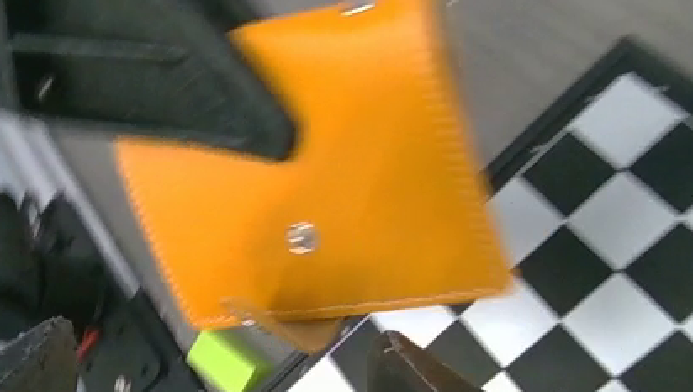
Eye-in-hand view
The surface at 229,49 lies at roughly 18 cm from the camera.
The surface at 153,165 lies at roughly 20 cm from the camera.
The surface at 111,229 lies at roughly 56 cm from the camera.
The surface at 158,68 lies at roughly 19 cm from the camera.
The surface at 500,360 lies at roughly 37 cm from the camera.
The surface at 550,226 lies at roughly 38 cm from the camera.
